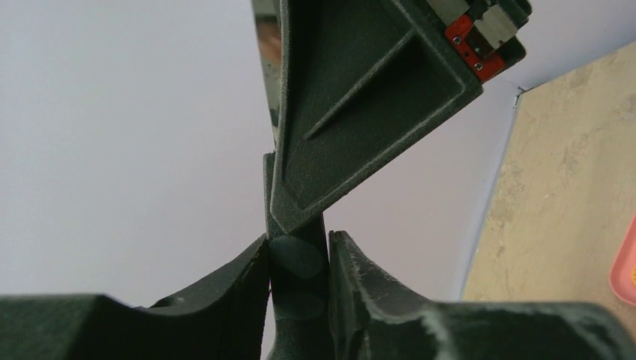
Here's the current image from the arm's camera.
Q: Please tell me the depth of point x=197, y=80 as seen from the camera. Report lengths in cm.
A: Close to 65.5 cm.
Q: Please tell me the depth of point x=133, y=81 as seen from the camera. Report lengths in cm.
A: Close to 63.2 cm.
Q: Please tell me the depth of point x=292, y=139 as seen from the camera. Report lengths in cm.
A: Close to 11.4 cm.
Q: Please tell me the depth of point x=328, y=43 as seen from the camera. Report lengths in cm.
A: Close to 10.2 cm.
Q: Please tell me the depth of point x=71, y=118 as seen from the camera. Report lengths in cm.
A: Close to 60.6 cm.
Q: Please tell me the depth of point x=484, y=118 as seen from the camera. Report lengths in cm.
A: Close to 79.7 cm.
